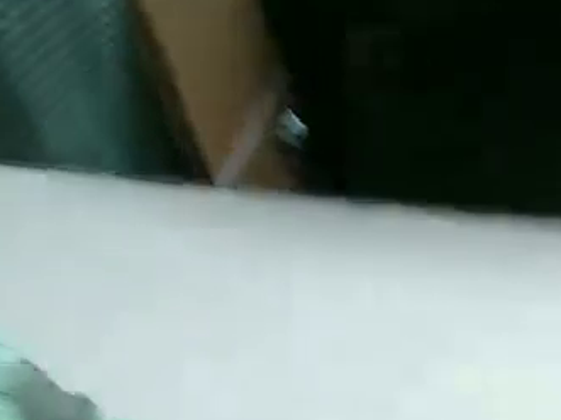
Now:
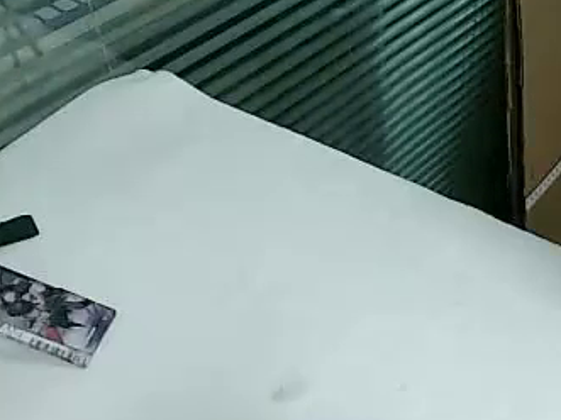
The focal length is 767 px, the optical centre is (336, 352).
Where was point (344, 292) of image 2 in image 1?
[8, 290]
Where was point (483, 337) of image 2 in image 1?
[156, 290]
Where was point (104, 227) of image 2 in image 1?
out of view
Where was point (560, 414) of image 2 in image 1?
[240, 333]
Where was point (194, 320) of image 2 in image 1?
out of view
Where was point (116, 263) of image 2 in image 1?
out of view
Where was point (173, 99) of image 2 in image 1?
out of view
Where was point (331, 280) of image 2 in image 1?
out of view
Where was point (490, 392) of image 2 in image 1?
[172, 335]
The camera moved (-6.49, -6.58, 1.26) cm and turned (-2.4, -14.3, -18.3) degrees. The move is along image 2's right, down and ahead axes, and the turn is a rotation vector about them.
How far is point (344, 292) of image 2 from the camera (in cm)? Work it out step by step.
Match in image 1: (8, 290)
Lens distortion: small
With the camera's turn undone = (8, 290) rotated by (2.4, 14.3, 18.3) degrees = (250, 198)
Disparity in x = 250 − 344 = -94 px
Pixels from centre = 250 − 336 = -86 px
Depth = (focal length × move right − pixels from centre × move ahead) / disparity = (767 × (-6.49) − (-86) × 1.26) / (-94) = (-4977.83 − (-108.36)) / (-94) = -4869.47 / (-94) = 51.8 cm
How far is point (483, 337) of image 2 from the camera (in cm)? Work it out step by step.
Match in image 1: (156, 290)
Lens distortion: small
With the camera's turn undone = (156, 290) rotated by (2.4, 14.3, 18.3) degrees = (380, 237)
Disparity in x = 380 − 483 = -103 px
Pixels from centre = 380 − 336 = 44 px
Depth = (focal length × move right − pixels from centre × move ahead) / disparity = (767 × (-6.49) − 44 × 1.26) / (-103) = (-4977.83 − 55.44) / (-103) = -5033.27 / (-103) = 48.9 cm
